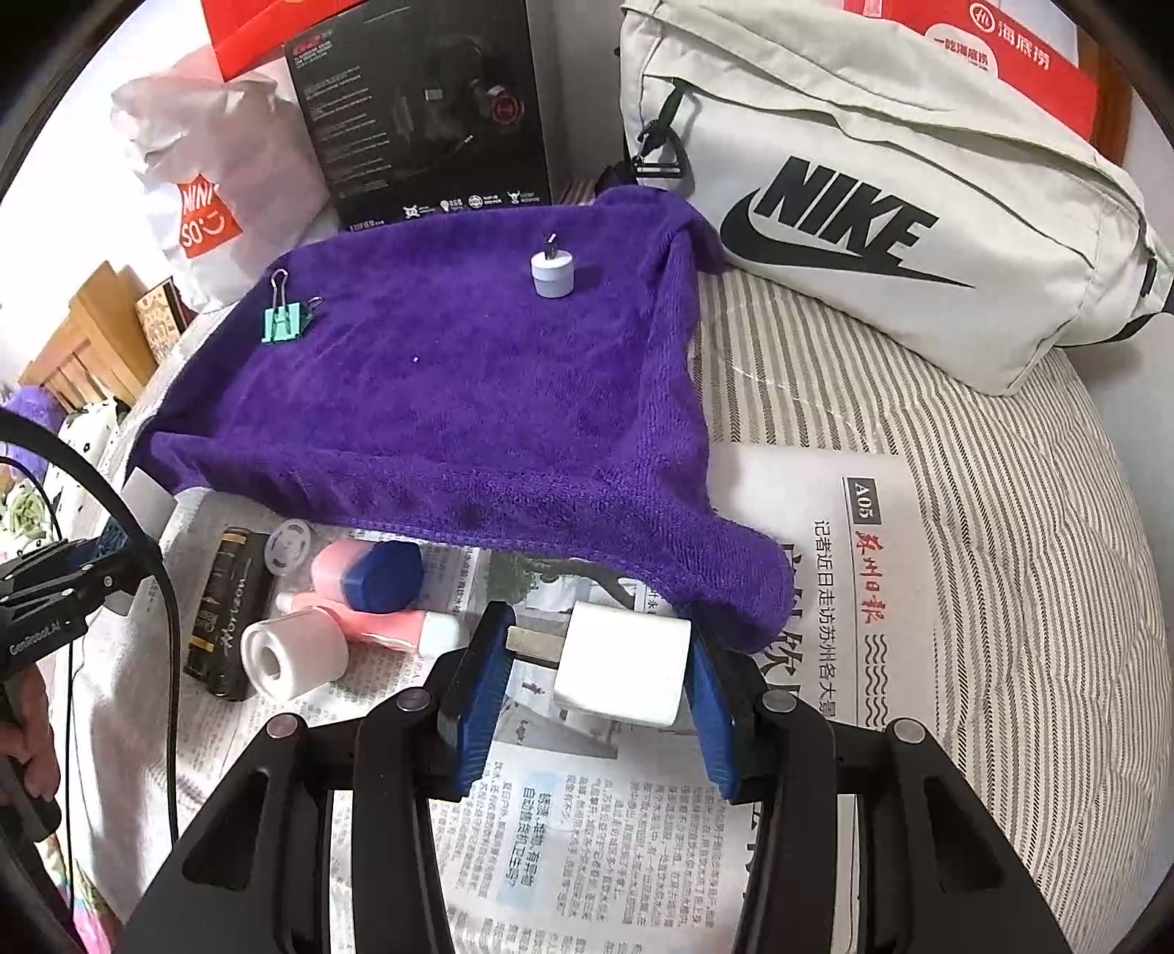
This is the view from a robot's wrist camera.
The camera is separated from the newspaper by 13.4 centimeters.
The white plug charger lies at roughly 9.8 centimeters from the camera.
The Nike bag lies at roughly 15.8 centimeters from the camera.
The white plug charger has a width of 2.9 centimeters.
